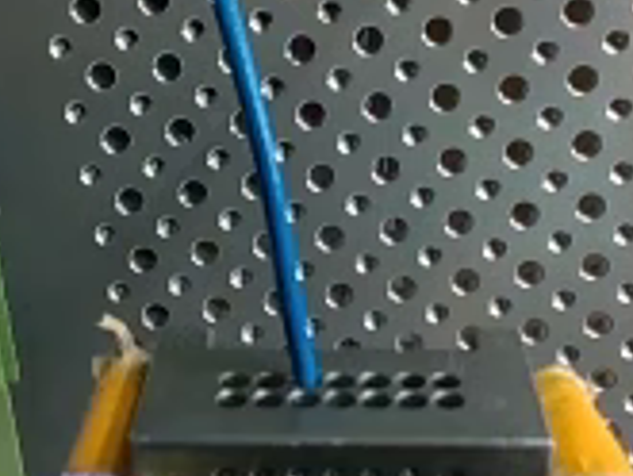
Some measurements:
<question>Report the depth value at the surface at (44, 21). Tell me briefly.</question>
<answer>Around 32.3 cm.</answer>
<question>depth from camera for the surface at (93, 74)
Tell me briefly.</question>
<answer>Estimated at 33.1 cm.</answer>
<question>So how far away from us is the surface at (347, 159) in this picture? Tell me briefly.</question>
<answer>Somewhere near 33.4 cm.</answer>
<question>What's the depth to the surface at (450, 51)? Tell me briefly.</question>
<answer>Looks like 32.0 cm.</answer>
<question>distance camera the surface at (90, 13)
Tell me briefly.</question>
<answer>About 32.6 cm.</answer>
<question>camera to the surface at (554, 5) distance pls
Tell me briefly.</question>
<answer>Maybe 31.4 cm.</answer>
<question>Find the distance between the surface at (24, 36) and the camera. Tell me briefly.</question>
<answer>Close to 32.5 cm.</answer>
